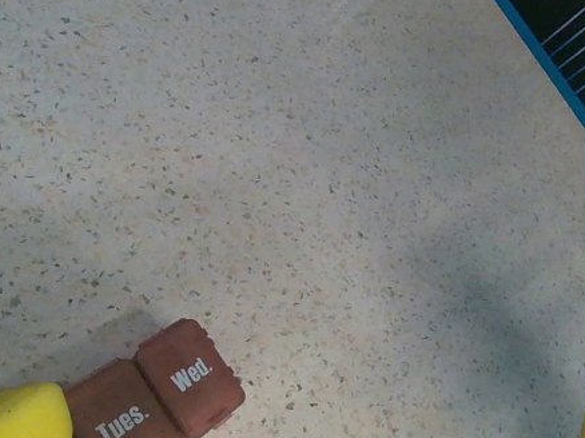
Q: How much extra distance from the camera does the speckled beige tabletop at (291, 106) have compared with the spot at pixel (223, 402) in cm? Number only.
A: 13.4
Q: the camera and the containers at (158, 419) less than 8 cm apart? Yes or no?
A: no
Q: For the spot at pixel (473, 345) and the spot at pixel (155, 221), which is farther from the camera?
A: spot at pixel (473, 345)
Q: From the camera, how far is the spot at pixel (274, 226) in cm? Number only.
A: 27.3
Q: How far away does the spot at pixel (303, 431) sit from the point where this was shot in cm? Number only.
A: 22.6
